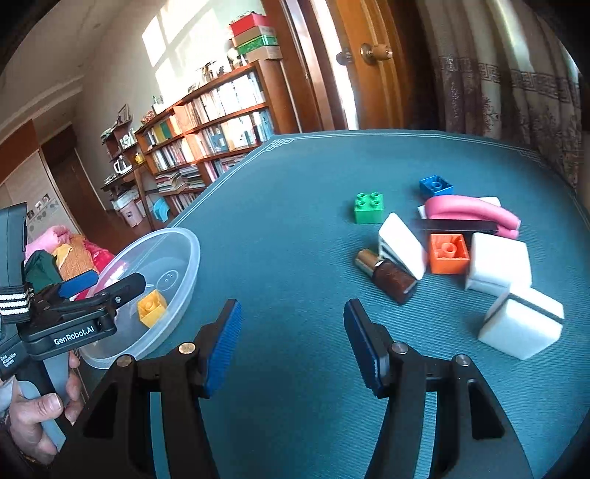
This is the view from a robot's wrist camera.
Could you estimate how far point <248, 282> is from the camera?
1) 229 mm
2) 1004 mm
3) 479 mm

1)

dist point <297, 368> to point <248, 282>?
1) 67 mm
2) 107 mm

2)

i need the depth for point <149, 254>
1) 666 mm
2) 144 mm
3) 309 mm

3)

In this picture, how far from the camera is point <342, 194>?
1) 300 mm
2) 195 mm

1)

Let me know the depth of point <297, 368>.
1) 93 mm
2) 239 mm
3) 149 mm
4) 383 mm

3)

Let me know whether point <322, 128> is farther from the camera than 3000 mm.
1) Yes
2) No

2)

Say the depth of point <154, 401>.
1) 229 mm
2) 142 mm
3) 88 mm

2)

